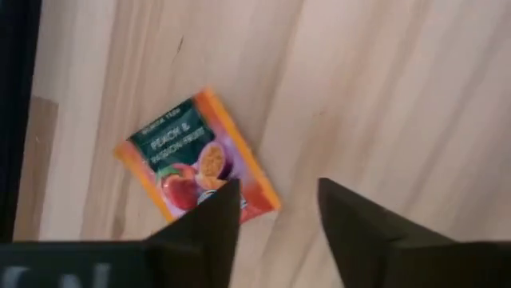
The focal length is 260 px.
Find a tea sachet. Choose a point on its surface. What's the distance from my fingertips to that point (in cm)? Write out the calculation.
Where the fingertips would meet: at (281, 191), depth: about 11.0 cm
Tea sachet: at (196, 165), depth: about 14.0 cm
Ahead = object depth - fingertip depth = 14.0 - 11.0 = 3.0 cm
Right of the fingertips: about -4.3 cm
Down from the fingertips: about -0.9 cm
Straight-line distance = sqrt(ahead^2 + right^2 + down^2) = sqrt(3.0^2 + (-4.3)^2 + (-0.9)^2) = 5.3 cm
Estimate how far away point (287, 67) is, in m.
0.134
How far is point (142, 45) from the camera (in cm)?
13.6
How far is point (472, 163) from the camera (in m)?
0.138
